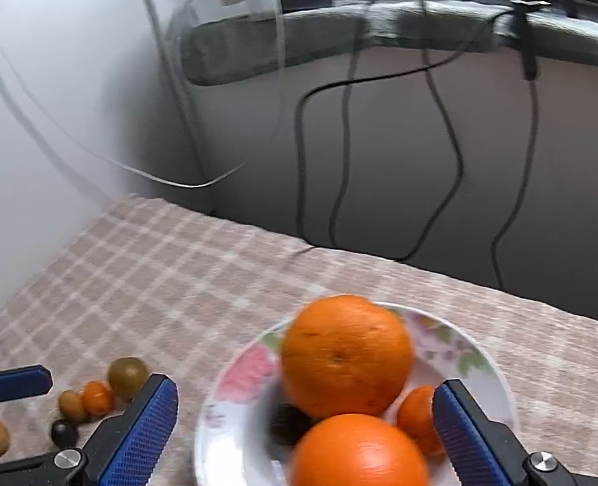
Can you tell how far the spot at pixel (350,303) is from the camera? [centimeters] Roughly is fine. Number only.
20
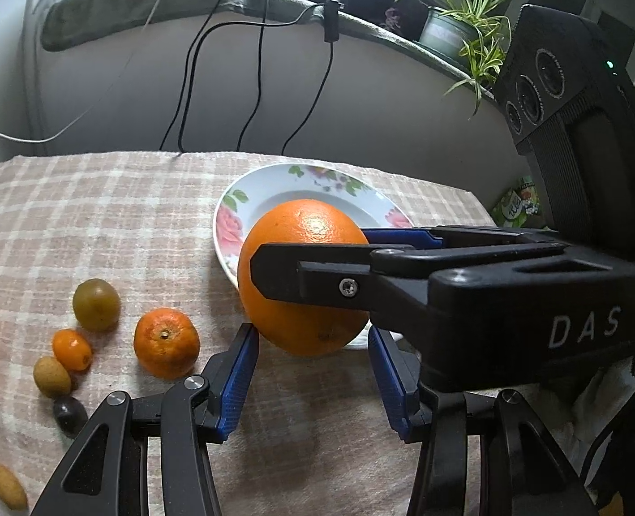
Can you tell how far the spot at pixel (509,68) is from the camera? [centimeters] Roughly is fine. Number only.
8
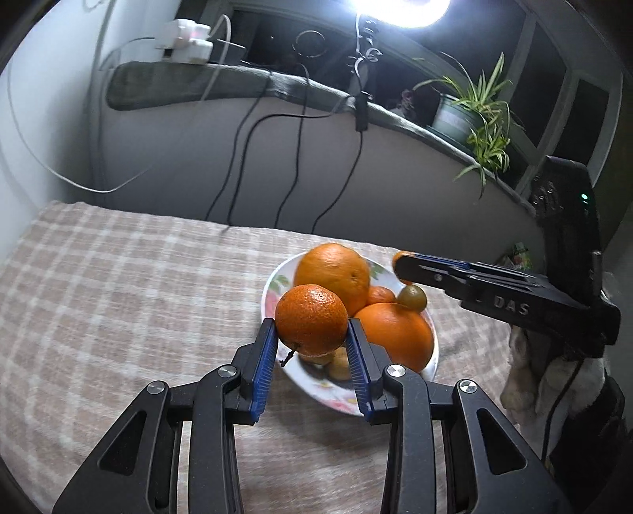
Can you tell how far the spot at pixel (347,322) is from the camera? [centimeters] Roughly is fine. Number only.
11
